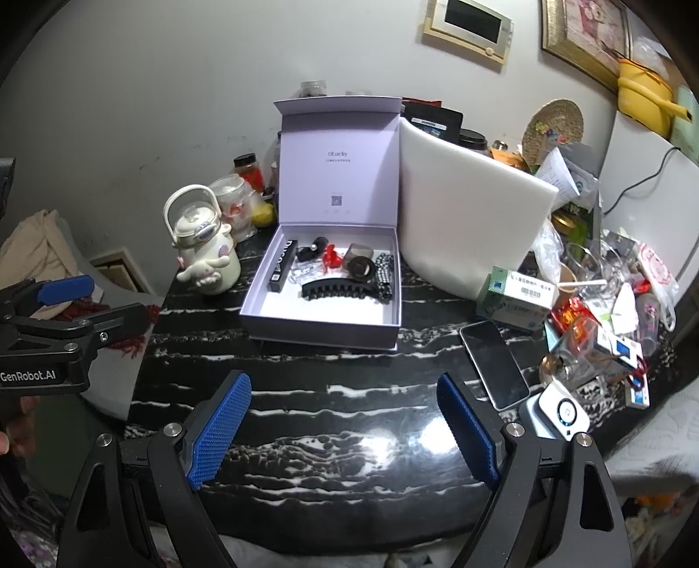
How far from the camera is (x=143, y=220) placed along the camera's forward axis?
69.3cm

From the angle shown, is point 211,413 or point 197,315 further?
point 197,315

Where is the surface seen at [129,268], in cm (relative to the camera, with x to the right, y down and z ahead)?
(-85.5, -11.7, 81.2)

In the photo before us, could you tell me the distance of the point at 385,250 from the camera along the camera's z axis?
52.0 centimetres

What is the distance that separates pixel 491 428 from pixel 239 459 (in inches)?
12.50

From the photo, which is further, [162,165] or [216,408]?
[162,165]

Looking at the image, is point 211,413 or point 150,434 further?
point 150,434

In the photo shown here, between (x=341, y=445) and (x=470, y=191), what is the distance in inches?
14.51

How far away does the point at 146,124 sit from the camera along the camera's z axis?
0.475 meters

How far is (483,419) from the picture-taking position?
0.076 metres

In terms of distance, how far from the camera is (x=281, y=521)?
0.743 feet

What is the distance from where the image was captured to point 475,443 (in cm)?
7.3

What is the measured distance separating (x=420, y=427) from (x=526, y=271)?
39.9cm

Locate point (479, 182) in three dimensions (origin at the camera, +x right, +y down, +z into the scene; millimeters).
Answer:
(176, -152, 298)

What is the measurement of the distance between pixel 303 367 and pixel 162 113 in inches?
29.17

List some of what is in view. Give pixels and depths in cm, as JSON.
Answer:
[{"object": "open lilac gift box", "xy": [321, 334], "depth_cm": 36.9}, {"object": "phone", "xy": [493, 365], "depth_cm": 34.8}, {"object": "white character kettle", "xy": [202, 249], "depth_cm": 37.7}, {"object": "green carton", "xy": [517, 299], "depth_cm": 34.5}]

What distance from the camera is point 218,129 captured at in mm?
541

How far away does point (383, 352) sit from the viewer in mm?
379
